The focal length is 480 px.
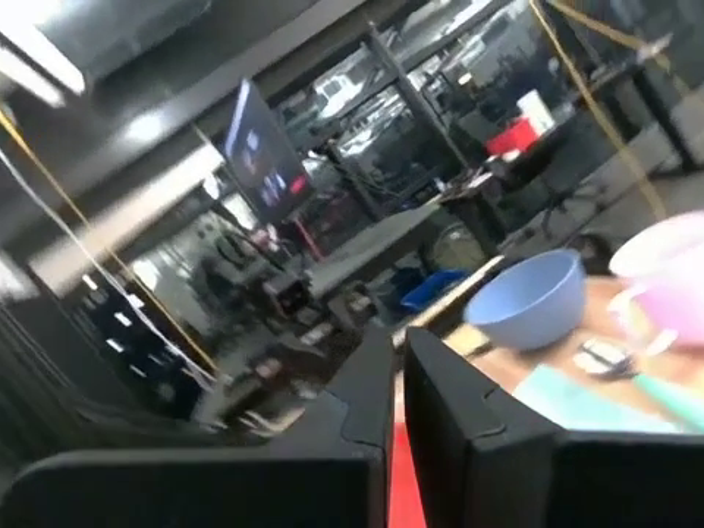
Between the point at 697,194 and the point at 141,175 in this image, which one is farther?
the point at 141,175

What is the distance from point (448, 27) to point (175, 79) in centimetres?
201.1

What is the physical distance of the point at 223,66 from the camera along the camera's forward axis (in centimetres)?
328.3

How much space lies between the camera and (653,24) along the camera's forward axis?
3.735 meters

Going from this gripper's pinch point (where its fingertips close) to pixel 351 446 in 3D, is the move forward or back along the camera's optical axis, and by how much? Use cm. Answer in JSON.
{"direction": "back", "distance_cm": 5.1}

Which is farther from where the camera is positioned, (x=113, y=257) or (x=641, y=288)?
(x=113, y=257)

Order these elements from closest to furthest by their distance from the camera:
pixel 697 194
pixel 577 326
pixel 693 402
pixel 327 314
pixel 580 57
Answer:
pixel 693 402, pixel 577 326, pixel 327 314, pixel 697 194, pixel 580 57

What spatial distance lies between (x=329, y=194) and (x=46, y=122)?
1894mm

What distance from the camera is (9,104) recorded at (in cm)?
294.4

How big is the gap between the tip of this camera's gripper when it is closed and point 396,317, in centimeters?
346.1

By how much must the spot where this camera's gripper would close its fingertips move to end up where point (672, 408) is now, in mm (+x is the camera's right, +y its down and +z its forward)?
(240, 94, 261)

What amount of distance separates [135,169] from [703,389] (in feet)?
11.225

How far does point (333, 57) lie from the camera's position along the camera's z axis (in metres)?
3.515

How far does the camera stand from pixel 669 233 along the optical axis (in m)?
0.426

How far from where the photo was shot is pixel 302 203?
121.9 centimetres

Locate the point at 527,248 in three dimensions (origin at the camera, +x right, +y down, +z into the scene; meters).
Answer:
(1.209, -0.106, 3.296)

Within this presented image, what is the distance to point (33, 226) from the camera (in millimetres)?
3069

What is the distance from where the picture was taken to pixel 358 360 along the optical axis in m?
0.087

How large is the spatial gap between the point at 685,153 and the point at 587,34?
47.71 inches

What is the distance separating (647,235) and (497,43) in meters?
3.650

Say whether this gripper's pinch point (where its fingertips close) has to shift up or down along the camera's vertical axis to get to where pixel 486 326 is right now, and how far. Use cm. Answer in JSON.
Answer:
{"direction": "down", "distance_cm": 5.3}

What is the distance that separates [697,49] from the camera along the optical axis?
3784mm

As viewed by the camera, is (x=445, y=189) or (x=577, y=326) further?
(x=445, y=189)

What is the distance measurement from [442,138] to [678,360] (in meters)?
3.389

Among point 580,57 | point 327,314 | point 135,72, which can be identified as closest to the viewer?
point 327,314

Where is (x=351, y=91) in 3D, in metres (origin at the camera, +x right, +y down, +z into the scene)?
(-0.006, -1.285, 3.551)

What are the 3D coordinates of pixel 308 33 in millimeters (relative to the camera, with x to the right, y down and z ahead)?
(-307, -1633, 3355)
